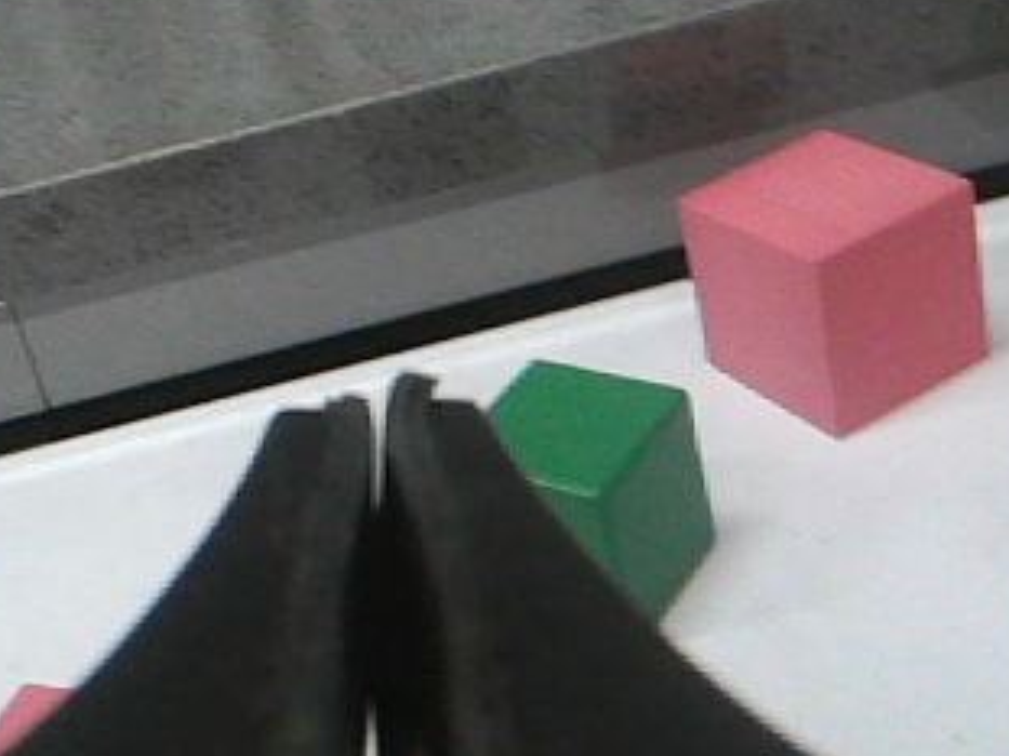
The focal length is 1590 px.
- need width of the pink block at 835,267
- 8.0cm
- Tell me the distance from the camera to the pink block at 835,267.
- 43.8cm
